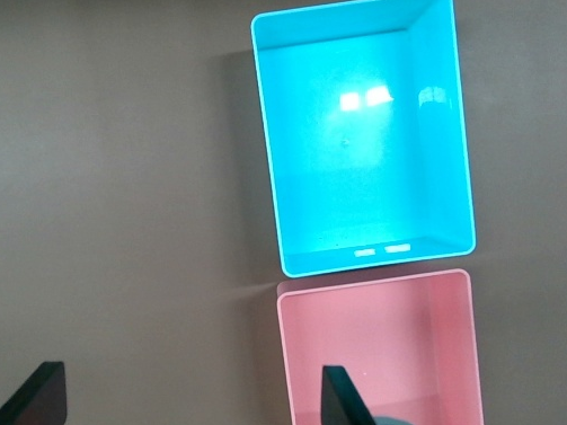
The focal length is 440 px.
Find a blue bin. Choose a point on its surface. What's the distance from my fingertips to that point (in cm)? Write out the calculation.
Where the fingertips would meet: pixel (197, 374), depth ≈ 16.4 cm
Blue bin: pixel (364, 113), depth ≈ 62.5 cm
Ahead = object depth - fingertip depth = 62.5 - 16.4 = 46.1 cm
Right of the fingertips ≈ 21.0 cm
Down from the fingertips ≈ -20.7 cm
Distance = √(ahead² + right² + down²) = √(46.1² + 21.0² + (-20.7)²) = 54.7 cm
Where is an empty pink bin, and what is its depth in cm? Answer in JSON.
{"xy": [381, 378], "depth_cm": 64.2}
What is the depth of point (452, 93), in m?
0.537
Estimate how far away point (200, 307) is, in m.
0.642
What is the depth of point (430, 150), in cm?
60.6
